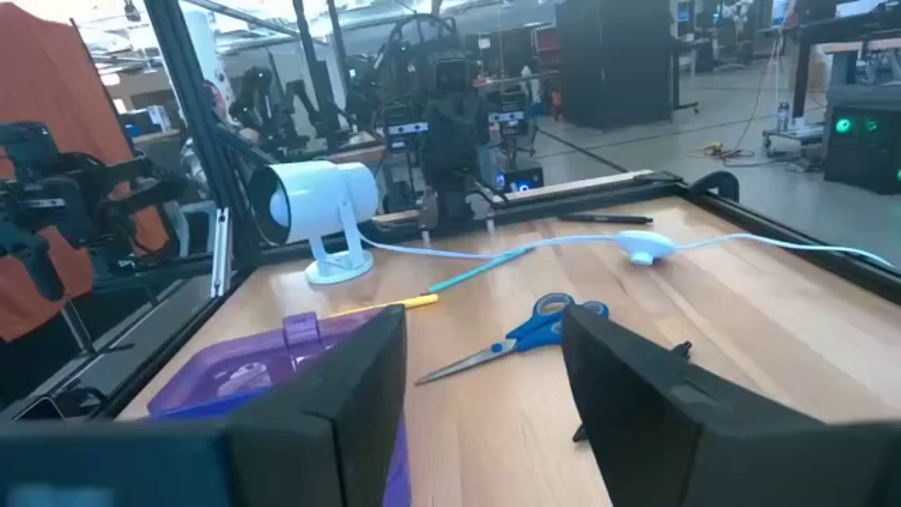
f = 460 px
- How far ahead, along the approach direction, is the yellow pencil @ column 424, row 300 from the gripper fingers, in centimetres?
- Roughly 39.1cm ahead of the tips.
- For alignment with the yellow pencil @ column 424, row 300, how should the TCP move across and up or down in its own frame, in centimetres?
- Shift 4.1cm left and 18.3cm down.
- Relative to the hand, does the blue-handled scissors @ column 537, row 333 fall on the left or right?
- Right, as far as I can tell.
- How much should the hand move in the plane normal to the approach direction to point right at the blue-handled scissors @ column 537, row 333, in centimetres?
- The gripper should go 6.9cm right and 16.0cm down.
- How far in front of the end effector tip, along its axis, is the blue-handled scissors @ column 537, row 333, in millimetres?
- The blue-handled scissors @ column 537, row 333 is 277mm ahead.
